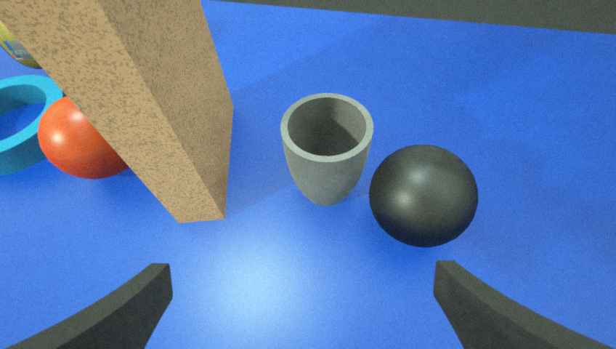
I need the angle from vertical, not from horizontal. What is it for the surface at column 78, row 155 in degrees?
24 deg
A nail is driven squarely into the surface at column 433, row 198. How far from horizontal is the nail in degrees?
54 deg
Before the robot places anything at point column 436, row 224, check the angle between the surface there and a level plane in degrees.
62 deg
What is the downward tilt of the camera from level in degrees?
56 deg
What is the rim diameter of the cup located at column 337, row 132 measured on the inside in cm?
5cm
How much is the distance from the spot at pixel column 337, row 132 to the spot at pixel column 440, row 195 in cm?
9cm
